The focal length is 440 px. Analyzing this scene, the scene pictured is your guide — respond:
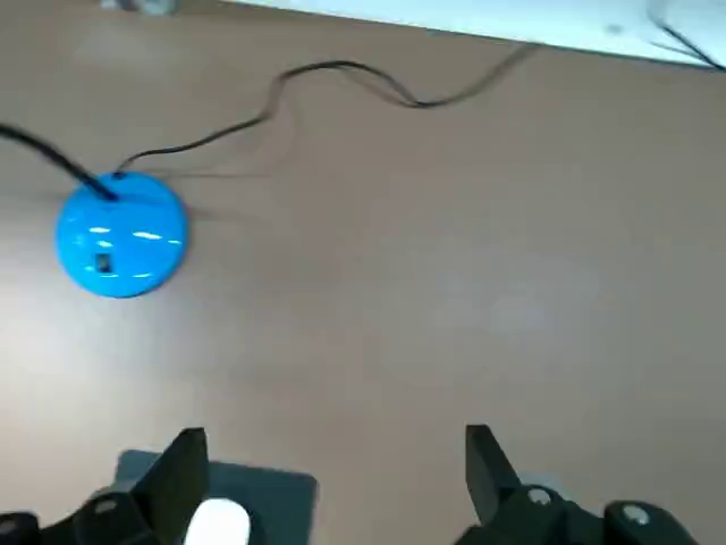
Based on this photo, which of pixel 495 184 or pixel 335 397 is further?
pixel 495 184

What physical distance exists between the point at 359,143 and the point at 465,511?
417 millimetres

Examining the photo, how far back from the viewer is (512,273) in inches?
19.31

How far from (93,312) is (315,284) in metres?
0.240

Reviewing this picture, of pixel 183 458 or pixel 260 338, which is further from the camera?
pixel 260 338

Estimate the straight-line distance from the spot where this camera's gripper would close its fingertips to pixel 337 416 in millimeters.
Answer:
325

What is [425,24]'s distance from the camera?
1.710 ft

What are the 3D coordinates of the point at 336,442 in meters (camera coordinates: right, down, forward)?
(-0.030, 0.177, 0.463)

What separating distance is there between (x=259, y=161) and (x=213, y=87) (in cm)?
10.2

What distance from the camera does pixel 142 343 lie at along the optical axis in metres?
0.467

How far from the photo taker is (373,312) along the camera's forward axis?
0.480 meters

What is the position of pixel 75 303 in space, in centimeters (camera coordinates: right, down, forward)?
(-31.1, 3.1, 46.9)

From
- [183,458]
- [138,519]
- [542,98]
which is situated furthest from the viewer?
[542,98]

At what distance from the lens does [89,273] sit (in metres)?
0.459

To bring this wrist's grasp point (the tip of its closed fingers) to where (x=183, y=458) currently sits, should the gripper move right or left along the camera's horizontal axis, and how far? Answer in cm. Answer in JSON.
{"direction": "left", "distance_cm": 4.2}

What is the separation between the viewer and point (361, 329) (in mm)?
477

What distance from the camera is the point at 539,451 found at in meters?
0.469

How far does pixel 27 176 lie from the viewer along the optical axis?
0.483 m

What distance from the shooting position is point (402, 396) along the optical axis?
18.53 inches

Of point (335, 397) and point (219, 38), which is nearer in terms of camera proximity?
point (335, 397)

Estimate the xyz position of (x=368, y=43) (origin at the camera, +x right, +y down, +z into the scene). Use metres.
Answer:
(0.004, -0.272, 0.515)

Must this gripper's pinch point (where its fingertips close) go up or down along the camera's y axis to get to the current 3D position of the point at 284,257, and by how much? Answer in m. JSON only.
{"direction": "up", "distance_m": 0.074}

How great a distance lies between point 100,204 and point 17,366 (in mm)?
191

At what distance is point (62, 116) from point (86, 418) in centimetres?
33.4

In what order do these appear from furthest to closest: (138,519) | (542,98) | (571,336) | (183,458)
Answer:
1. (542,98)
2. (571,336)
3. (183,458)
4. (138,519)

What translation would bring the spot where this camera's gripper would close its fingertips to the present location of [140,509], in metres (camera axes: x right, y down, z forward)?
(-0.044, 0.001, -0.053)

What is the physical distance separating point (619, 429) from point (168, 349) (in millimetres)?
496
